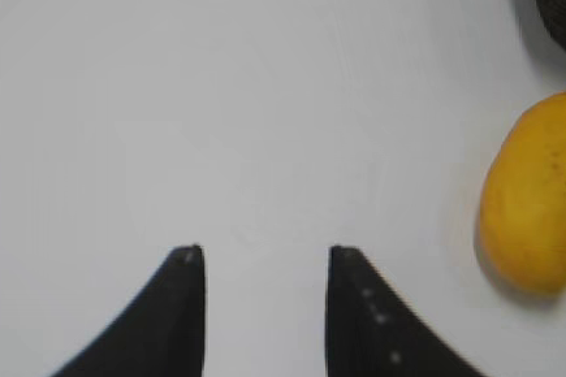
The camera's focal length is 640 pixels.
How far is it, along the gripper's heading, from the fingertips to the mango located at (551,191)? 0.191 m
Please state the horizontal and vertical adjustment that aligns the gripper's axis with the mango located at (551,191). right: 0.147 m, down: 0.074 m
